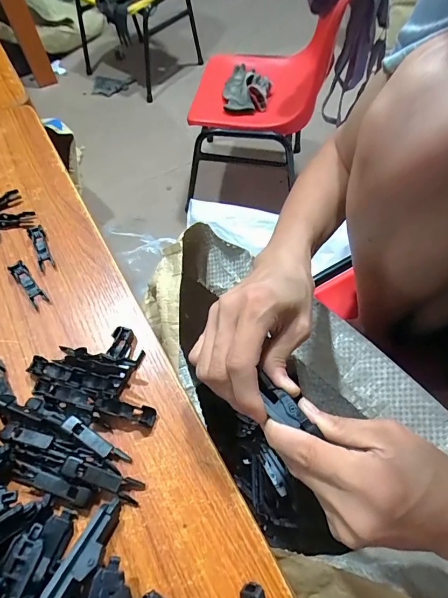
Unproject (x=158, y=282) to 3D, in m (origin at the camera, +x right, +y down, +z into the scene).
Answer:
(-0.066, -0.017, 0.366)

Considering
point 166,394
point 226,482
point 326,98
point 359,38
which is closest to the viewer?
point 226,482

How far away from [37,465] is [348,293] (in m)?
0.458

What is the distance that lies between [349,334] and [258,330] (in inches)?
5.75

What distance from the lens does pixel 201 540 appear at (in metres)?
0.233

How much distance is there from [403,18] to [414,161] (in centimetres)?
212.7

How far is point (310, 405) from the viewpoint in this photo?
0.734 feet

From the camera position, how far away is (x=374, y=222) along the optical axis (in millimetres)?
266

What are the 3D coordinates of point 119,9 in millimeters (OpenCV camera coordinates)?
(-410, -1138, 1420)

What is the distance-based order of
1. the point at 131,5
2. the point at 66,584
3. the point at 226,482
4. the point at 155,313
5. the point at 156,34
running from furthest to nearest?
the point at 156,34 > the point at 131,5 > the point at 155,313 > the point at 226,482 > the point at 66,584

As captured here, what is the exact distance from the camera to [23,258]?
1.134 feet

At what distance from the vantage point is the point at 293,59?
1.081 meters

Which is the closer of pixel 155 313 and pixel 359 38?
pixel 155 313

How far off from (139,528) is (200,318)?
26.1 centimetres

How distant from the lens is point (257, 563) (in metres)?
0.227

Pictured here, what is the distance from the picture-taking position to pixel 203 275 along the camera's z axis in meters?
0.394

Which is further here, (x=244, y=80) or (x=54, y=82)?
(x=54, y=82)

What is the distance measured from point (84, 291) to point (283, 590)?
269mm

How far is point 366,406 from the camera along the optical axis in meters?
0.307

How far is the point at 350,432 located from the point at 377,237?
150 millimetres

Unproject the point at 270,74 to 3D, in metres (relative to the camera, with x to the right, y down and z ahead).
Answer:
(0.133, -0.647, 1.042)

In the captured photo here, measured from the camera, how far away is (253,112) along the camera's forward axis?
100.5cm

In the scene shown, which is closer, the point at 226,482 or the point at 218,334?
the point at 218,334
